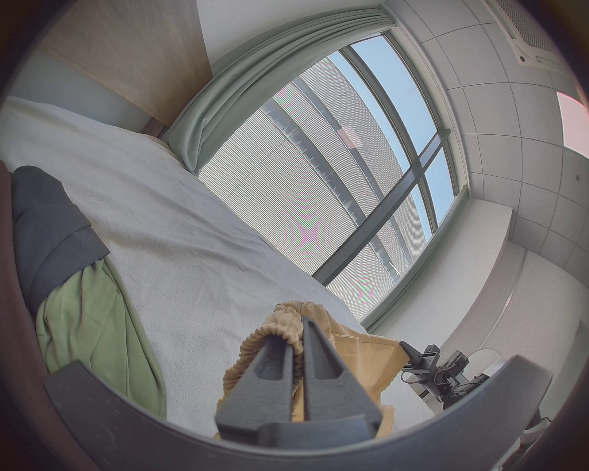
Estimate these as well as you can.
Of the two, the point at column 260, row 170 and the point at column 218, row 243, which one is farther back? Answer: point at column 260, row 170
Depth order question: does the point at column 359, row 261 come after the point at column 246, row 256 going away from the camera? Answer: yes
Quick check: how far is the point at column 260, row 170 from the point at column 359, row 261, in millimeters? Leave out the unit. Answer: 1179
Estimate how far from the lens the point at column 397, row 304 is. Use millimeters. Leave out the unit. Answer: 1659
